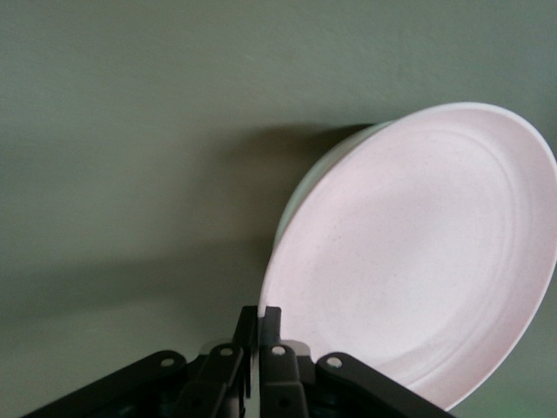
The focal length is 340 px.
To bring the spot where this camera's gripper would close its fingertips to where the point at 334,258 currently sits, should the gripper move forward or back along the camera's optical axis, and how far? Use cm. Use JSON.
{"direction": "forward", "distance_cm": 4.6}

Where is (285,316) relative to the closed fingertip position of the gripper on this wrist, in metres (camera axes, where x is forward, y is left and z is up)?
(0.035, -0.013, 0.001)

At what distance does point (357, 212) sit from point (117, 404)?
154 mm

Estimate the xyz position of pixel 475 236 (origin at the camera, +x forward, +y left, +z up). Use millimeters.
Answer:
(228, -132, -16)

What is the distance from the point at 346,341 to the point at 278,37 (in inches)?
7.96

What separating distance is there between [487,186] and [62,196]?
263 mm

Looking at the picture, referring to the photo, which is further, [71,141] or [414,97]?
[414,97]

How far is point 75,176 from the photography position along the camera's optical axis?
0.663 feet

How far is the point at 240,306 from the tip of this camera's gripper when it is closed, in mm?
98

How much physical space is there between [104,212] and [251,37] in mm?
143

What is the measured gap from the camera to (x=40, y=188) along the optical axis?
19.9 centimetres

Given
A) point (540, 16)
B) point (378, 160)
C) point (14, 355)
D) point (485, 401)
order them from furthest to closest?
point (485, 401)
point (540, 16)
point (14, 355)
point (378, 160)

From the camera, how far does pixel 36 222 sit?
0.203m

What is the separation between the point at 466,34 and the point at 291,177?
169 mm

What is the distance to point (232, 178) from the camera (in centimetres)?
22.9

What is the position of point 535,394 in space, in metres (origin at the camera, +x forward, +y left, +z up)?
(0.406, -0.308, -0.220)

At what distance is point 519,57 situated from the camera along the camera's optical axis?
0.869ft

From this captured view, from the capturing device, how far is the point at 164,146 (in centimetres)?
21.2

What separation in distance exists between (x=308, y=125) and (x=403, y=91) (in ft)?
0.254

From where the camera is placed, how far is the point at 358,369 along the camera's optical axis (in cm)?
10.7

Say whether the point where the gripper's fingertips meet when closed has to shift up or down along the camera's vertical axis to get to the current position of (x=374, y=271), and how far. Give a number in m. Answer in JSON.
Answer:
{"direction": "up", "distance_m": 0.024}

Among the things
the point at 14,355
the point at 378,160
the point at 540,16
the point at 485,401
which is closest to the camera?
the point at 378,160

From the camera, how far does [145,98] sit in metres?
0.201

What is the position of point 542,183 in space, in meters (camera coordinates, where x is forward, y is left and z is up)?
(0.204, -0.160, 0.018)

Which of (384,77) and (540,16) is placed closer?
(384,77)

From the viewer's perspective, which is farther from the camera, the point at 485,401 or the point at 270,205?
the point at 485,401

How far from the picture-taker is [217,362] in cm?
11.2
